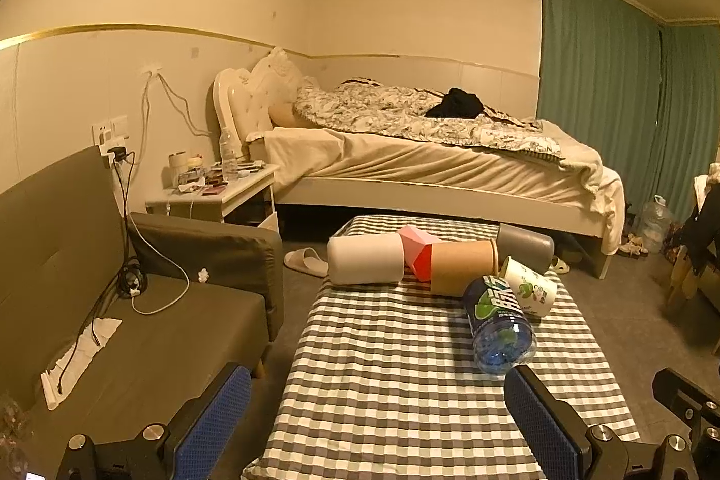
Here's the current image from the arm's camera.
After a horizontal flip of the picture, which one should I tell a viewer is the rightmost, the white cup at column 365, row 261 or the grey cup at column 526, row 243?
the white cup
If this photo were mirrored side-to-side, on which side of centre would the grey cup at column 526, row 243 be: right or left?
left
